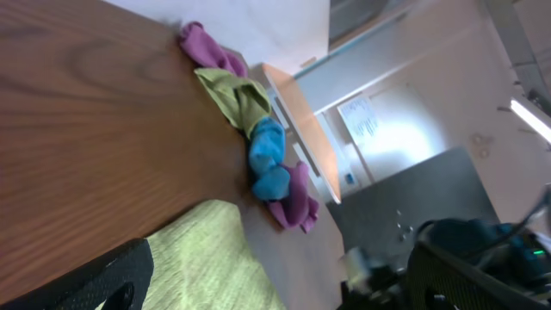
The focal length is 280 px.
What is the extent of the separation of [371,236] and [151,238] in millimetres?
3486

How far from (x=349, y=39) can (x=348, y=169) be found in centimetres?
185.4

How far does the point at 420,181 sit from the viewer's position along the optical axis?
3.341 meters

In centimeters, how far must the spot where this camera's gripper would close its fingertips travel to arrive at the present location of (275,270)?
38.3

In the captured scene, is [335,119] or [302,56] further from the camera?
[335,119]

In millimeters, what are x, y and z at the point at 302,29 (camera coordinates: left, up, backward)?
(-108, 545, -1208)

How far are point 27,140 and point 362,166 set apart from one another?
148.40 inches

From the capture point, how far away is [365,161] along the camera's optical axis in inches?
145.62

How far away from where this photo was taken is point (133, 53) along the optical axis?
0.371 metres

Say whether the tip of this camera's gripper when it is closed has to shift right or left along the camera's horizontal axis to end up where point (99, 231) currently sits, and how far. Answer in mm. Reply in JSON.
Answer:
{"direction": "left", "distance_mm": 135}

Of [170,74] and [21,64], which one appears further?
[170,74]

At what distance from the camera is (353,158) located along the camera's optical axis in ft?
12.262

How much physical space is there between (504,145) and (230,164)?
12.803 feet

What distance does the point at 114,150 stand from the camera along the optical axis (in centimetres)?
26.3

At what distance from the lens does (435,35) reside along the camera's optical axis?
3157mm

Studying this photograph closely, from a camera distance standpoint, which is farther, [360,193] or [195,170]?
[360,193]

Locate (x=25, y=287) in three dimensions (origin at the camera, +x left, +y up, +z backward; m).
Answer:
(0.143, -0.074, -0.157)

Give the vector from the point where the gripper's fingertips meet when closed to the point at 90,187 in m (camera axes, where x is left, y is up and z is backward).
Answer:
(0.149, 0.008, -0.127)

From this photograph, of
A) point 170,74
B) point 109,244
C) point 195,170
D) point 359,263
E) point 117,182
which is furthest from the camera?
point 170,74

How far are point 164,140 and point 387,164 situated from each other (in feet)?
12.025

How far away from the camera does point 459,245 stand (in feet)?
0.954

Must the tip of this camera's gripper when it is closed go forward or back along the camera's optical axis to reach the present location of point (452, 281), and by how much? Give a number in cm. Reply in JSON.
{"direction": "back", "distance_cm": 2.3}

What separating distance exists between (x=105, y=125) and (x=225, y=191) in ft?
0.648

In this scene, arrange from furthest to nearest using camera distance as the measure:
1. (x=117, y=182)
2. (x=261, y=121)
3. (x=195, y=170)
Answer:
(x=261, y=121) > (x=195, y=170) > (x=117, y=182)

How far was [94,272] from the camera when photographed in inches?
2.68

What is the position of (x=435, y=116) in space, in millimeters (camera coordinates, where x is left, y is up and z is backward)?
(-1925, 476, -3398)

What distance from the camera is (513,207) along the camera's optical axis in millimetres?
3301
